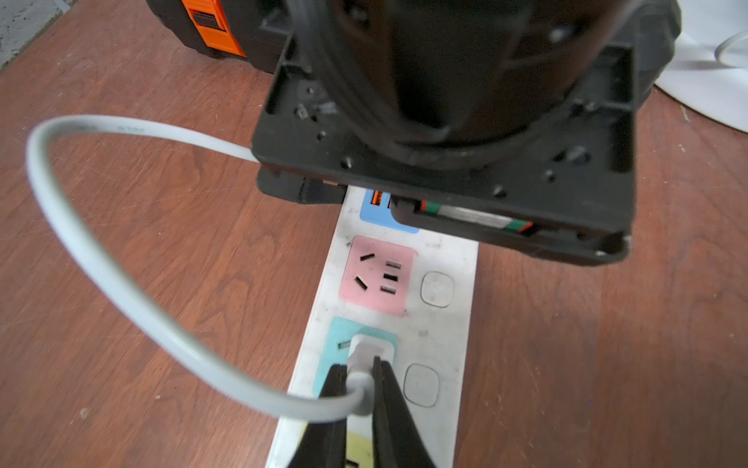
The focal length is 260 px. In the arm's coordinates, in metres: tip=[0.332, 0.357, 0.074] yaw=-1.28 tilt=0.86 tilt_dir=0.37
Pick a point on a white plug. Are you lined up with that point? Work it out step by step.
White plug: at (362, 346)
Where the gripper would land if it went straight down: (365, 381)
Error right in the picture ≈ -0.002 m
Error up in the picture ≈ 0.011 m
Picture right, in the arm's axes = (cos(yaw), sin(yaw)) = (cos(-1.28), sin(-1.28)) = (0.287, -0.958)
Picture up, in the arm's axes = (-sin(yaw), cos(yaw)) = (0.958, 0.287)
Move = error right · picture right + error up · picture up = -0.002 · (0.287, -0.958) + 0.011 · (0.958, 0.287) = (0.010, 0.005) m
Target = tip + move = (0.332, 0.357) + (0.010, 0.005) = (0.342, 0.362) m
Length of the move = √(0.010² + 0.005²) = 0.011 m
Lined up (within 0.02 m)? 0.011 < 0.02, so yes
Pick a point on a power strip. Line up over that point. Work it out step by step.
Power strip: at (427, 334)
Where the gripper would land if it went straight down: (365, 381)
Error right in the picture ≈ 0.027 m
Error up in the picture ≈ 0.017 m
Picture right, in the arm's axes = (cos(yaw), sin(yaw)) = (cos(-1.28), sin(-1.28)) = (0.287, -0.958)
Picture up, in the arm's axes = (-sin(yaw), cos(yaw)) = (0.958, 0.287)
Move = error right · picture right + error up · picture up = 0.027 · (0.287, -0.958) + 0.017 · (0.958, 0.287) = (0.024, -0.021) m
Target = tip + move = (0.332, 0.357) + (0.024, -0.021) = (0.356, 0.336) m
Length of the move = √(0.024² + (-0.021)²) = 0.032 m
Lined up before moving (within 0.02 m)? 0.032 ≥ 0.02, so no
